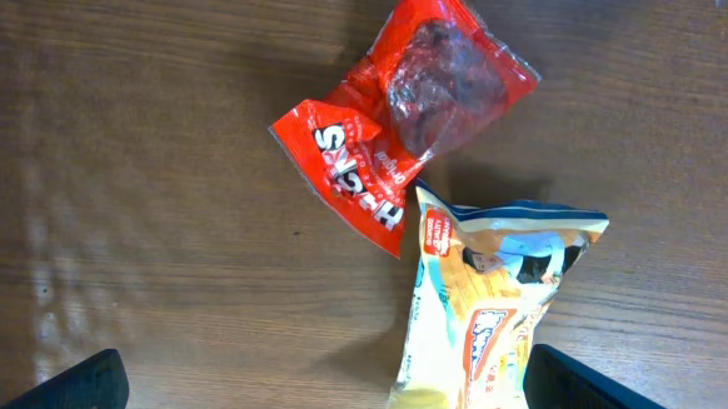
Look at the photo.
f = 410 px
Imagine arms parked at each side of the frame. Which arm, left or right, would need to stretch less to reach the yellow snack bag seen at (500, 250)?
Right.
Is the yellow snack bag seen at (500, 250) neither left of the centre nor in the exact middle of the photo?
Yes.
